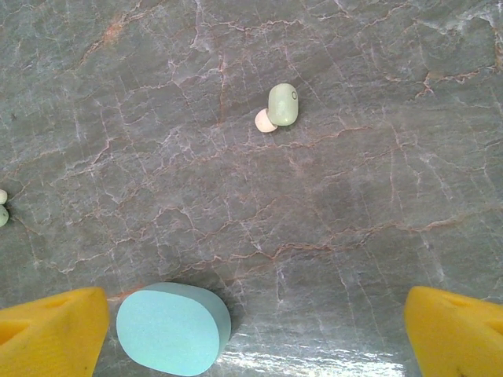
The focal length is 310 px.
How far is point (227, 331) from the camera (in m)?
0.158
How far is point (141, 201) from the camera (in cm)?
18.9
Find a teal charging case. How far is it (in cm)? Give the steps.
Location: (172, 328)
Edges: (117, 314), (227, 340)
Size in the image = sqrt((227 - 117)^2 + (340 - 314)^2) = 113 px
True size ≈ 6.0 cm
Depth = focal length * true size / size in the image = 310 * 6.0 / 113 = 16.5 cm
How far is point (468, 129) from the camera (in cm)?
14.3
